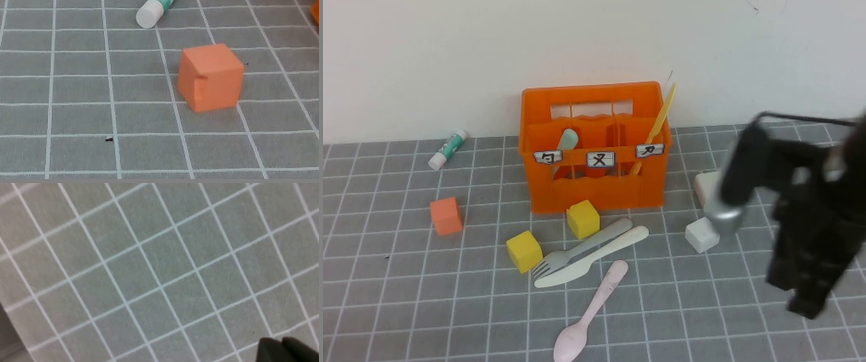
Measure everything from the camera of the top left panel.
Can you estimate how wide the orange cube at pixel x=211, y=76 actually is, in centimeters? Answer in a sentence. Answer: The real-world width of the orange cube at pixel x=211, y=76 is close to 4.9 centimeters.
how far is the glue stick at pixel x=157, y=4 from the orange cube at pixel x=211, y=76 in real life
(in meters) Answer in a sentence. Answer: The direct distance between the orange cube at pixel x=211, y=76 and the glue stick at pixel x=157, y=4 works out to 0.147 meters.
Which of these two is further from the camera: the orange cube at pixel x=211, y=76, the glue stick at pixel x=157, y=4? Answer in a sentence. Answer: For the orange cube at pixel x=211, y=76 versus the glue stick at pixel x=157, y=4, the deeper object is the glue stick.
